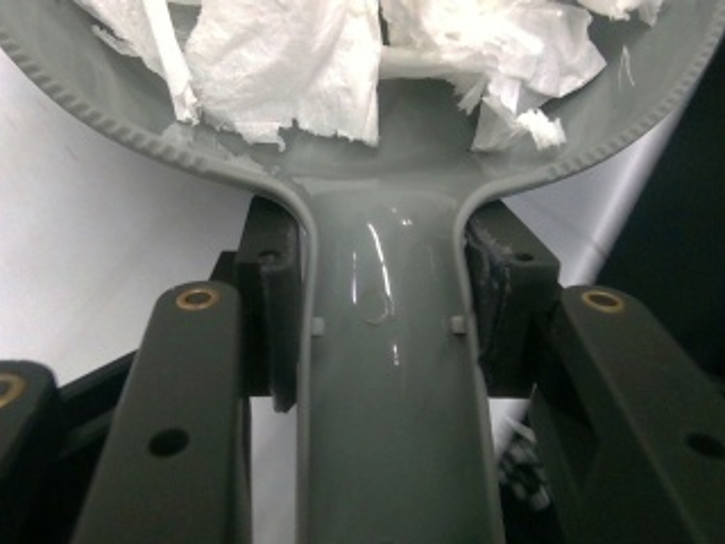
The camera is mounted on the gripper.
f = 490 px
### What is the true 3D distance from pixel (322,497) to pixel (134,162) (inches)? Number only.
4.0

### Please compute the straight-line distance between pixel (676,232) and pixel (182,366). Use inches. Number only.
6.2

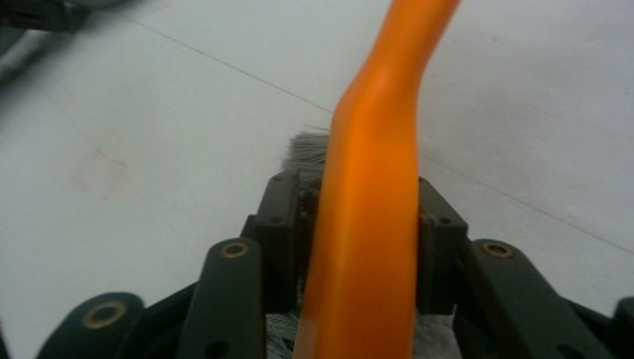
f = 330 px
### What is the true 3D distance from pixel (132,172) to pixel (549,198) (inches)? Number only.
8.1

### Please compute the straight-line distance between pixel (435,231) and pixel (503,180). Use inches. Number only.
2.5

